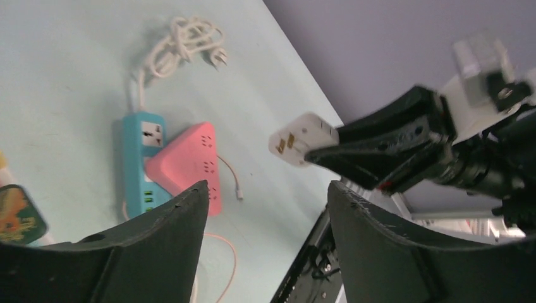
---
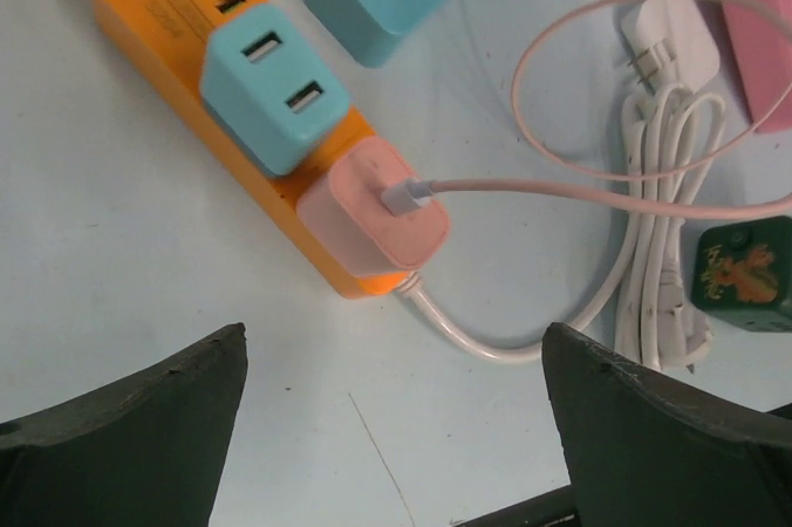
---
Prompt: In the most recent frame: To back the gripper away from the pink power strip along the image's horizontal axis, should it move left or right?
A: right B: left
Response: B

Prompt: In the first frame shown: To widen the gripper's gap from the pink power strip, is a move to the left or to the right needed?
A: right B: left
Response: A

